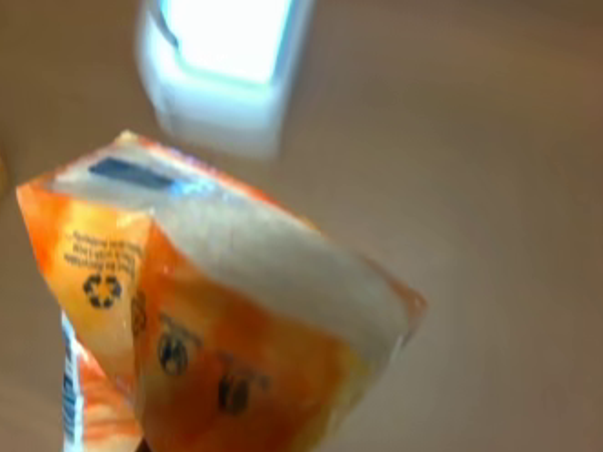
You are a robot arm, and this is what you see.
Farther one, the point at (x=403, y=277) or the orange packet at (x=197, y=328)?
The point at (x=403, y=277)

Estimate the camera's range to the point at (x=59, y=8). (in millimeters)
Approximately 446mm

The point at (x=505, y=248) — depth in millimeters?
Approximately 412mm

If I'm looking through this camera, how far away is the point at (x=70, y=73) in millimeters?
Approximately 432mm

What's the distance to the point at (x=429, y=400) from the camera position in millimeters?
Approximately 385mm

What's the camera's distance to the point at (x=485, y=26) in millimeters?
Approximately 454mm

